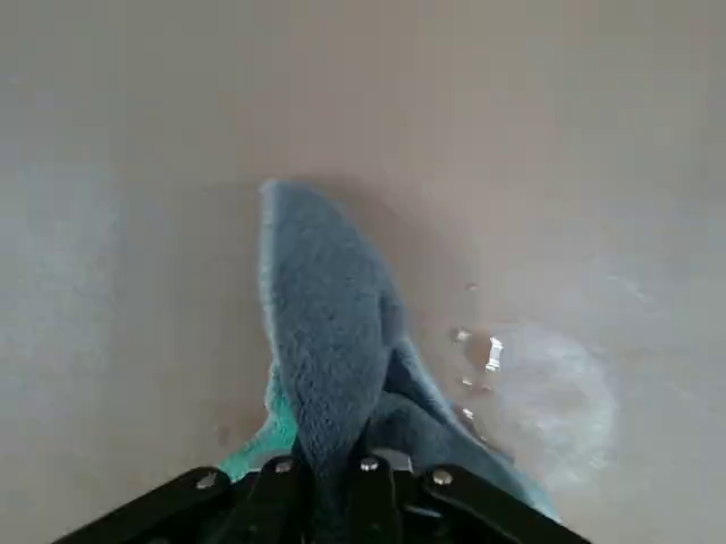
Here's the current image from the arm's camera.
- Let me know whether the grey cloth seen at (330, 329) is farther from the camera than 5 cm. Format: JSON
- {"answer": true}
- How far away from the viewer does pixel (617, 458) sit, in cm? Format: JSON
- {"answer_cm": 18.3}
- At what distance from the camera does pixel (353, 151) appear, in cm? Format: JSON
- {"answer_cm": 16.7}
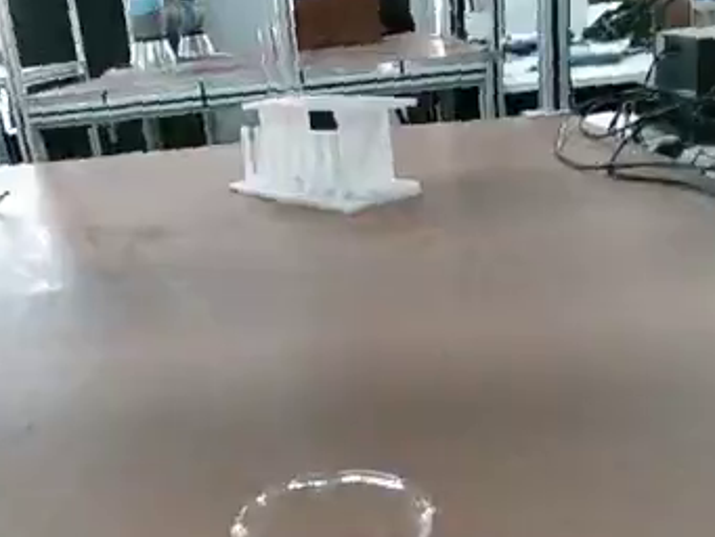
- Let me know whether pixel (531, 485) is farther from the camera than 70 cm. Format: JSON
- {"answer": false}
- How far away from the viewer does pixel (405, 414) sit, in cm? Format: JSON
- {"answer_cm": 37.8}
- At what distance from the camera does pixel (430, 137) appear, in cm? Format: JSON
- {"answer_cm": 120.4}
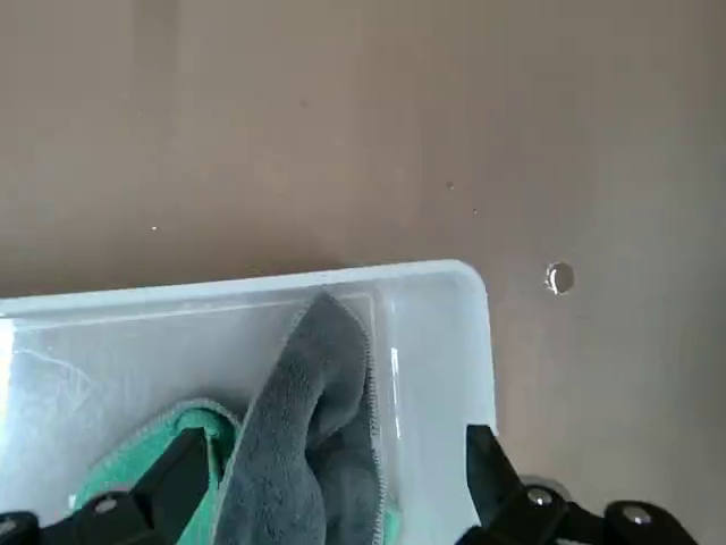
- Let me know whether pixel (67, 112) is farther from the camera than 9.5 cm. Format: JSON
- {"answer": true}
- How far away from the viewer does the dark grey cloth seen at (312, 420) sit, in cm? Format: JSON
- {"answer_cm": 21.2}
- At what distance from the camera does pixel (199, 290) appear, in cm? Format: JSON
- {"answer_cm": 14.5}
